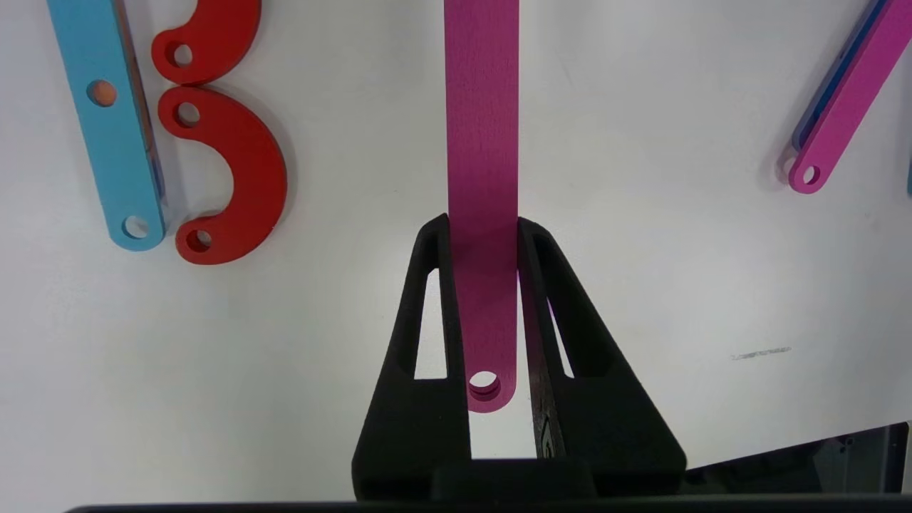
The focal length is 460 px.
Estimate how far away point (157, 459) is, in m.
0.220
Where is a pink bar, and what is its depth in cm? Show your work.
Position in the image: (482, 286)
Endpoints: (449, 206), (517, 206)
Size in the image = 517 - 449 = 68 px
True size ≈ 1.8 cm
Distance from the camera = focal length × true size / size in the image = 460 × 1.8 / 68 = 12.2 cm
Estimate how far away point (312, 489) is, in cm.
23.9
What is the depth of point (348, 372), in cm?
22.4
